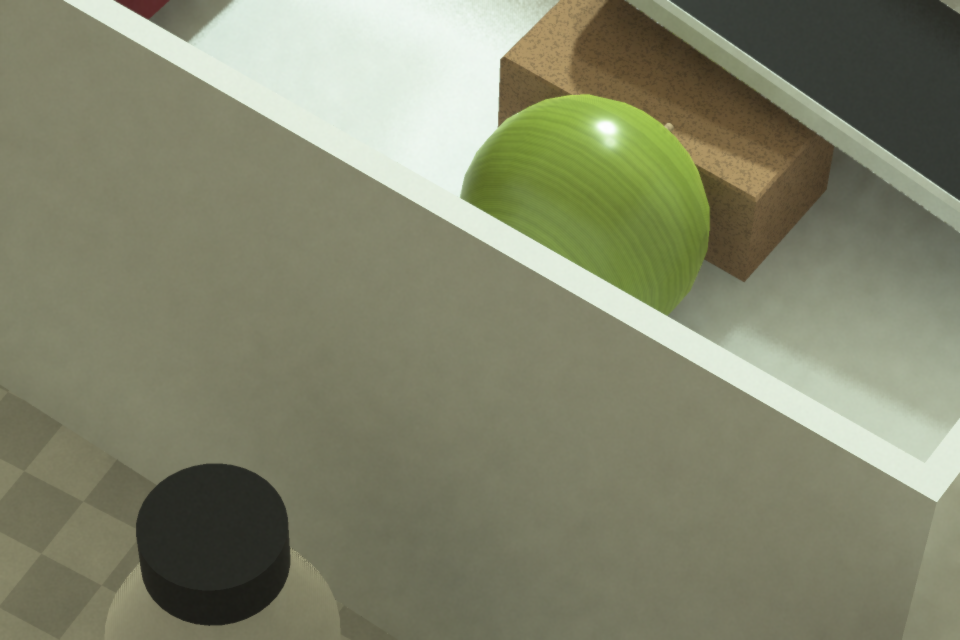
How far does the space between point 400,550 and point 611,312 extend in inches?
5.47

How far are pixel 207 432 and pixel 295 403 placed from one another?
0.045m

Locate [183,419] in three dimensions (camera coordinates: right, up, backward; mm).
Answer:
(-71, -24, -700)

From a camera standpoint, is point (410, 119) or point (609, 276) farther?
point (410, 119)

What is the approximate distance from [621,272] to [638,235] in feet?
0.033

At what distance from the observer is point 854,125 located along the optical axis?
749mm

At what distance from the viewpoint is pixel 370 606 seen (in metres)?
0.705

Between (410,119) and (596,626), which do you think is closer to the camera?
(596,626)

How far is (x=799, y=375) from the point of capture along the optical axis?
0.755 meters

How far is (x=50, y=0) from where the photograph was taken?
0.606 metres

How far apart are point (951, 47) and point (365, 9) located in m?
0.168

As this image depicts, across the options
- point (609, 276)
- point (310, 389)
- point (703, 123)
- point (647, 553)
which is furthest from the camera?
point (703, 123)

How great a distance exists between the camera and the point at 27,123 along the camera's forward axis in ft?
2.127

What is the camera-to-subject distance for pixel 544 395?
1.935ft

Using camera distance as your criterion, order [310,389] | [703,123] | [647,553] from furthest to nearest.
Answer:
[703,123] → [310,389] → [647,553]

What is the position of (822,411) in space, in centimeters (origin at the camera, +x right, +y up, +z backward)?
(6.4, -1.7, -54.2)

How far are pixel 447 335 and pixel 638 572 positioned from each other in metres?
0.066

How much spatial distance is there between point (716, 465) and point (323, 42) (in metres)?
0.292

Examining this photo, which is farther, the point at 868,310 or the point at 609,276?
the point at 868,310

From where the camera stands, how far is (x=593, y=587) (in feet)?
2.069

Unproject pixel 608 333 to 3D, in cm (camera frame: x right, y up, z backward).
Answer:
(2.5, -0.3, -56.0)

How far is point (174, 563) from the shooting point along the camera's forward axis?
567 mm

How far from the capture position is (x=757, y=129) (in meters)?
0.761
